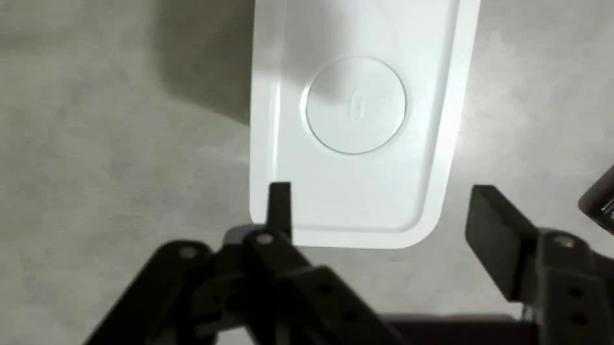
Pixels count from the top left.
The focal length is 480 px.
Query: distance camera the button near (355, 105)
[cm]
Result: From the viewpoint of this photo, the button near (355, 105) is 23.6 centimeters away.
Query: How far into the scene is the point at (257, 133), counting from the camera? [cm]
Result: The point at (257, 133) sits 23.9 centimeters from the camera.
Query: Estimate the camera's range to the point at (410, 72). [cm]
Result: Measured from the camera, the point at (410, 72) is 23.1 centimeters away.
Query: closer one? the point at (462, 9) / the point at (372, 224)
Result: Of the point at (372, 224) and the point at (462, 9), the one nearer the lens is the point at (462, 9).
